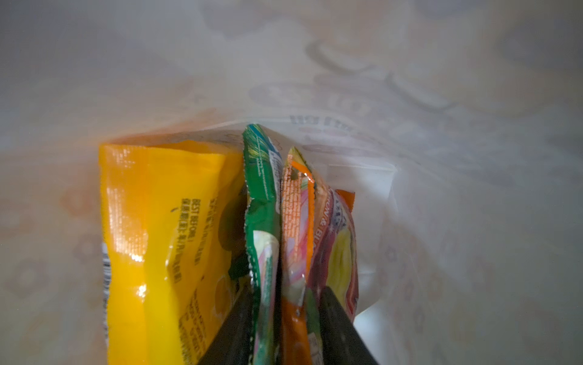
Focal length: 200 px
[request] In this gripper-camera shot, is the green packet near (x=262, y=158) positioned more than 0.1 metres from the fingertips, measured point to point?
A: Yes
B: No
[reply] B
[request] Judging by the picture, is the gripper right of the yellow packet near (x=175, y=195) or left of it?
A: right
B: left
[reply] A
